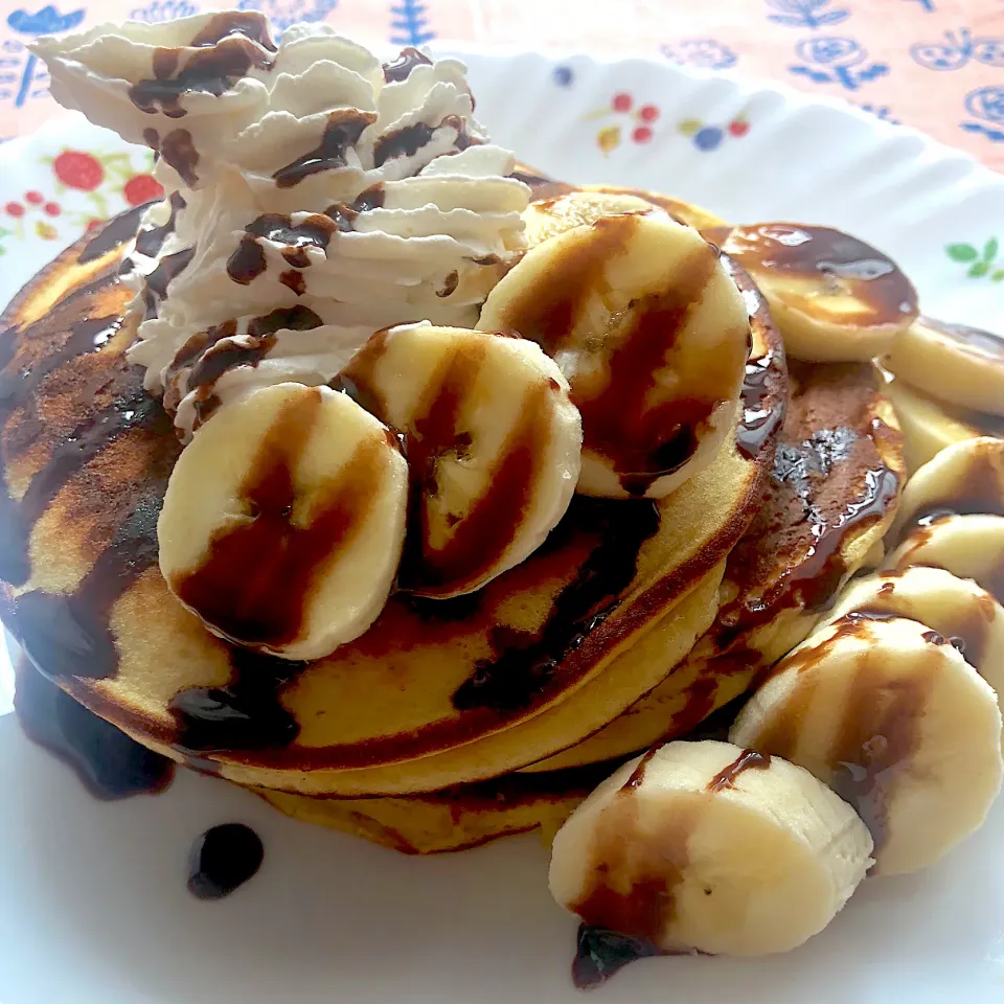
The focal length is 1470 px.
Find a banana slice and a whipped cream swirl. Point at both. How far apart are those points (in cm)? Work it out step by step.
Banana slice: at (709, 853), depth ≈ 18.4 cm
Whipped cream swirl: at (290, 196), depth ≈ 19.8 cm
Gap in the image plane ≈ 10.1 cm
Depth gap = 19.8 - 18.4 = 1.4 cm
Total distance = √(gap in the image plane² + depth gap²) = √(10.1² + 1.4²) = 10.2 cm
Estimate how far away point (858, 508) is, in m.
0.212
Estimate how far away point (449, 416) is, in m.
0.177
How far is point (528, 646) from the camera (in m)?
0.187
